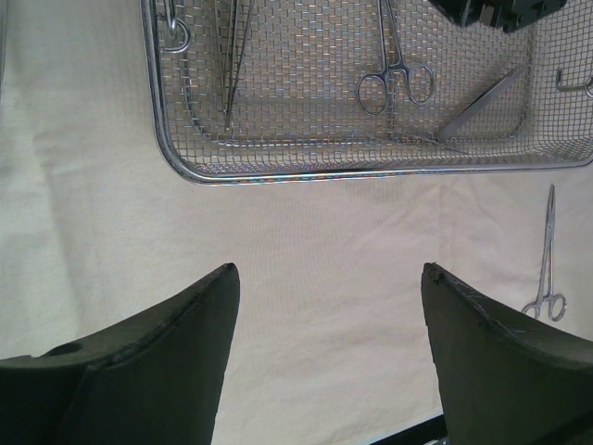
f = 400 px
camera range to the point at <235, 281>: 14.8 centimetres.
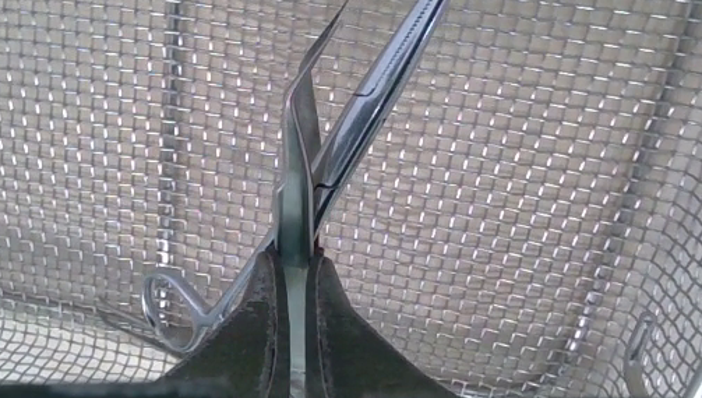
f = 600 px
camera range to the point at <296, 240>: 13.2 centimetres.
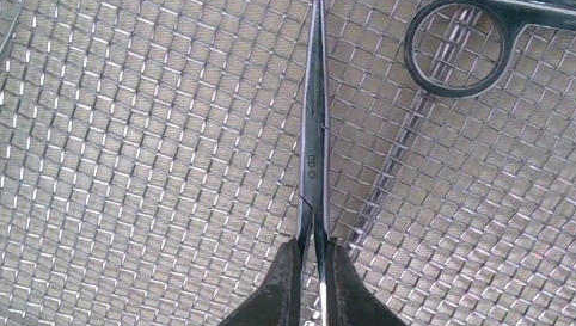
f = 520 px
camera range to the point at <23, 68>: 14.8 centimetres.
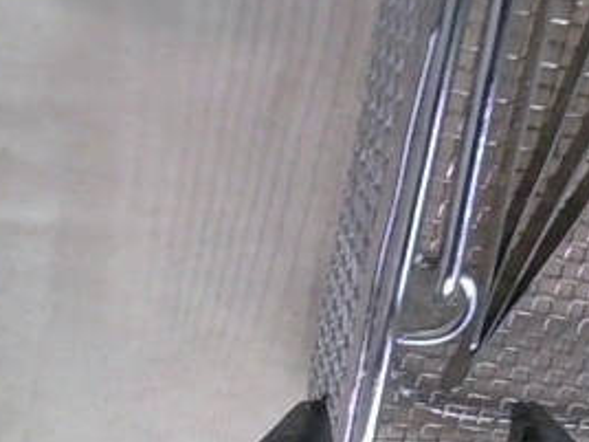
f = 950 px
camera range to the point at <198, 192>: 21.9 centimetres.
